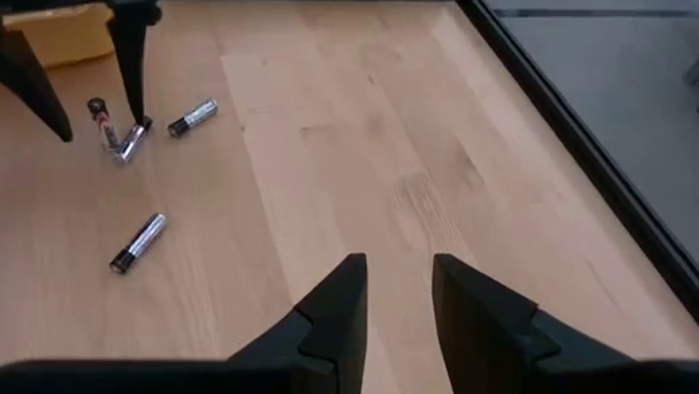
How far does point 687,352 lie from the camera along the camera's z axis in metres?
0.319

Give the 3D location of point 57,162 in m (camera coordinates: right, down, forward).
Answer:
(-0.200, -0.024, 0.302)

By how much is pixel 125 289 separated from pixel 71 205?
0.072m

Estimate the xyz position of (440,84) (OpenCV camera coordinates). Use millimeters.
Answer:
(92, -114, 439)

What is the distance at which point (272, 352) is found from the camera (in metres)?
0.060

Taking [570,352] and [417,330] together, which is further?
[417,330]

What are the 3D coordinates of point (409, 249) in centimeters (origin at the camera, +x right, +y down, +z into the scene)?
(4.4, 3.9, 32.1)

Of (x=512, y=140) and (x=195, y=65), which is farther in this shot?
(x=512, y=140)

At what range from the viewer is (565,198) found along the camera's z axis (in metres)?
0.384

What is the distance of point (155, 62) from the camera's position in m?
0.374

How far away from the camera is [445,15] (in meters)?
0.516

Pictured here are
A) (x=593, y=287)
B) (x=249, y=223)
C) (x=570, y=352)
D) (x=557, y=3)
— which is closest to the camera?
(x=570, y=352)

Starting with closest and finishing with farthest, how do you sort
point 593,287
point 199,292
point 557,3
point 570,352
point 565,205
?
point 570,352, point 199,292, point 593,287, point 565,205, point 557,3

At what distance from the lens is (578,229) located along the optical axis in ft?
1.206

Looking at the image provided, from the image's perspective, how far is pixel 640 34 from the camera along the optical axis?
247.3cm

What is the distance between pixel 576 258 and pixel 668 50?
9.138ft

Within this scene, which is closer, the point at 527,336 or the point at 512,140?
the point at 527,336

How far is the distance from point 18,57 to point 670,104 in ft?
8.477

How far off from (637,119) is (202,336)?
2.272 m

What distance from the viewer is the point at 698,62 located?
227.7 cm

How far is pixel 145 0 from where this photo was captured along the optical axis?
0.255 m

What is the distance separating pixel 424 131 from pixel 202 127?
7.48 inches

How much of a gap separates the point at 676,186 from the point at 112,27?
6.956ft
